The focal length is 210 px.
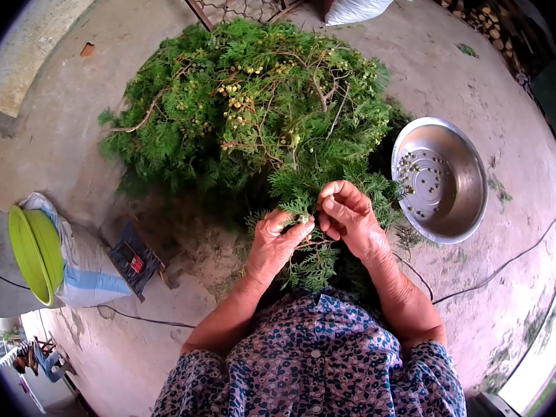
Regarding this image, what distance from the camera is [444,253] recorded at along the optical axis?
0.679 m

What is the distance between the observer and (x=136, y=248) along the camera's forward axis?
64.7cm

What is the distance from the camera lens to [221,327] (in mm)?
290

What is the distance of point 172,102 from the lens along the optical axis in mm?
520

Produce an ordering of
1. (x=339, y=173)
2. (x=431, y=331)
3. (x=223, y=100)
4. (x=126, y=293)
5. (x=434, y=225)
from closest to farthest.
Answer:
1. (x=431, y=331)
2. (x=339, y=173)
3. (x=223, y=100)
4. (x=434, y=225)
5. (x=126, y=293)

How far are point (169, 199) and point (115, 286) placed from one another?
0.551 metres

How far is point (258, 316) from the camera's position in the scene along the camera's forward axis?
33.1 cm

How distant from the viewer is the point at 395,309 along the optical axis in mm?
269

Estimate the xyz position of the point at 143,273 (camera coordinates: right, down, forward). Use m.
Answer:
(-0.481, 0.231, 0.626)

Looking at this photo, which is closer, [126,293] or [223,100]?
[223,100]

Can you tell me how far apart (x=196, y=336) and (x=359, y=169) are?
1.360 ft

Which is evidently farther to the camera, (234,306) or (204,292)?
(204,292)

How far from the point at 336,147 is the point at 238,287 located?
50.1cm

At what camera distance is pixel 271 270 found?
0.296 metres

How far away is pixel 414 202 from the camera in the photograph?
71.8 centimetres

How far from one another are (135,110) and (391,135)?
3.159 ft

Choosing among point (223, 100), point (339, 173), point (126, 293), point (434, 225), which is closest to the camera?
point (339, 173)

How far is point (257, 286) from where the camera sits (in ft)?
0.981

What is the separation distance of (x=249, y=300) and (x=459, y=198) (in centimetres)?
86.8

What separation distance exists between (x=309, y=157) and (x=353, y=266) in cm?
43.3

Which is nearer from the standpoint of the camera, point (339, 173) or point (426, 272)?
point (339, 173)

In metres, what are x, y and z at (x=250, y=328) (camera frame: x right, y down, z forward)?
(-0.046, 0.199, 0.314)

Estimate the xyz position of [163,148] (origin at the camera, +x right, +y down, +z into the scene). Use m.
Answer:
(-0.420, -0.217, 0.678)
